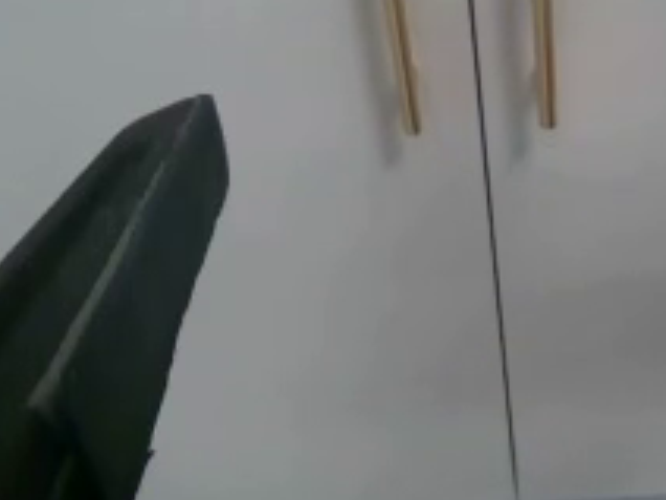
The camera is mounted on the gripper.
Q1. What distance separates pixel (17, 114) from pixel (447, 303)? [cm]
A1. ~31.4 centimetres

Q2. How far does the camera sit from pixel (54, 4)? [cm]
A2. ~59.7 centimetres

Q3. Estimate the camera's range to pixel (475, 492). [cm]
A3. ~94.2 centimetres

